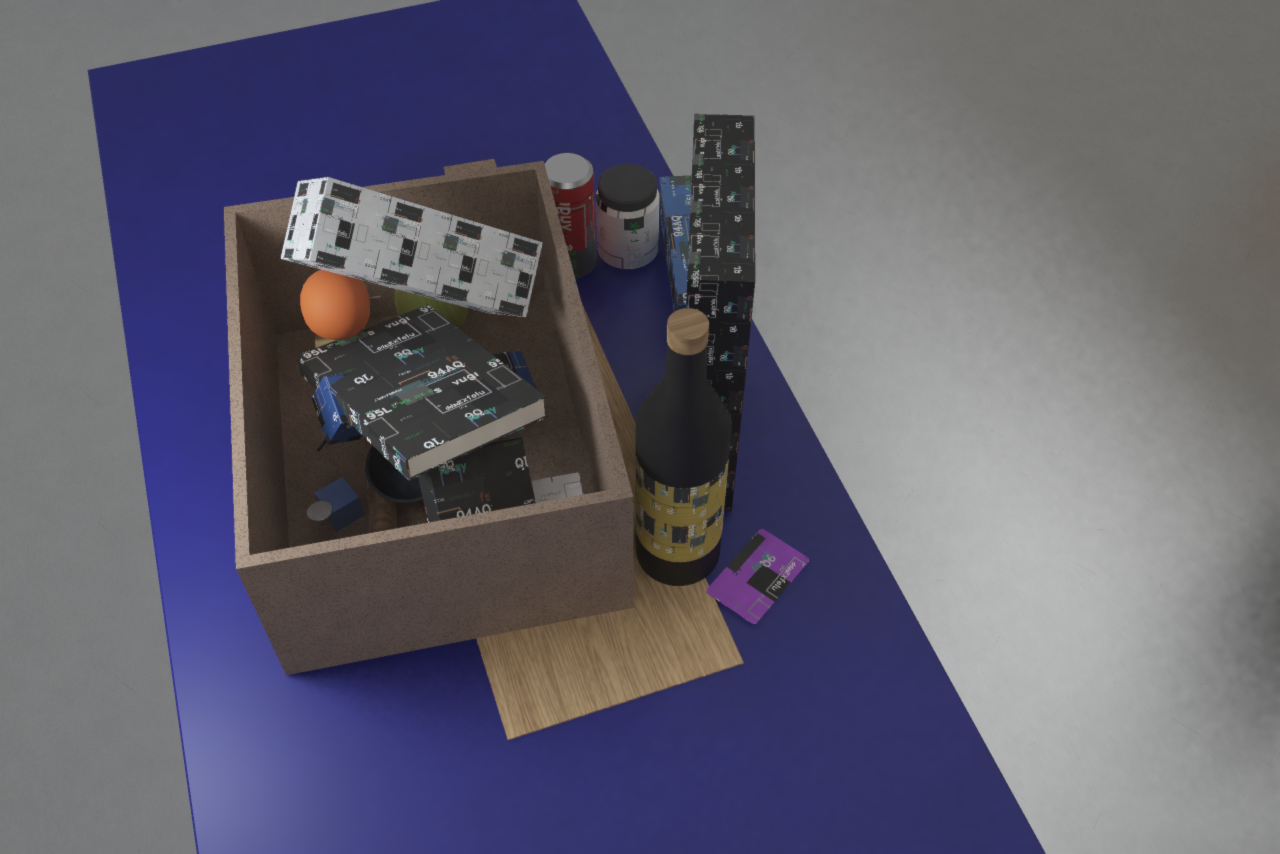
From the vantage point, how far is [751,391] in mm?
1272

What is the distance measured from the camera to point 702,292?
0.957 meters

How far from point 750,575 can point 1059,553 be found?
126.8cm

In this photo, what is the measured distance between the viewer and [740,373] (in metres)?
1.028

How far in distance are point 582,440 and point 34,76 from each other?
2452 millimetres

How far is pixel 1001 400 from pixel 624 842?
5.427 ft

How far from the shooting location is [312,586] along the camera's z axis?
984 millimetres

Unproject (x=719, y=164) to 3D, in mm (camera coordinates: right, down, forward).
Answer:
(64, -210, 1024)

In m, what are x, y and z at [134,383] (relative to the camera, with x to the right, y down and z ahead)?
(-0.504, -0.043, 1.278)

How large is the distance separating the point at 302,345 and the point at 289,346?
13 mm

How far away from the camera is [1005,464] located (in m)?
2.351

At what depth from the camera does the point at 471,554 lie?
99.8 centimetres

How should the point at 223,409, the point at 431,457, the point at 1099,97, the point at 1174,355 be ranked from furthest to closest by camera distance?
the point at 1099,97
the point at 1174,355
the point at 223,409
the point at 431,457

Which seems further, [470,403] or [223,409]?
[223,409]

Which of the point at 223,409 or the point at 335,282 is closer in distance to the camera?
the point at 335,282

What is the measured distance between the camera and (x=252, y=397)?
1.094 m

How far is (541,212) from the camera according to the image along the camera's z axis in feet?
4.033
